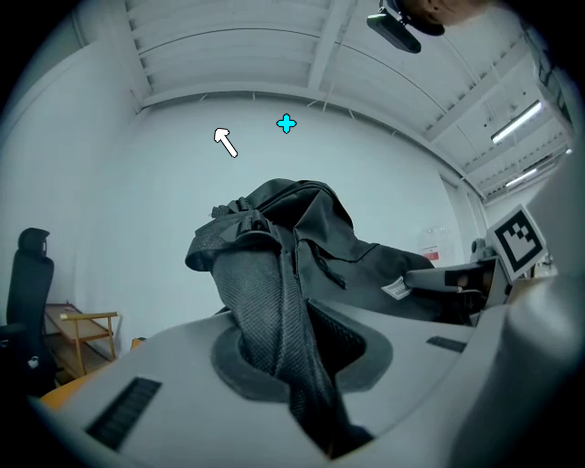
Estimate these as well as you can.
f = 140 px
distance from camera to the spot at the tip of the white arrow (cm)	87.7
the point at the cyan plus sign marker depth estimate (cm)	103.6
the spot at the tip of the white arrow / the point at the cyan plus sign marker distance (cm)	58.5
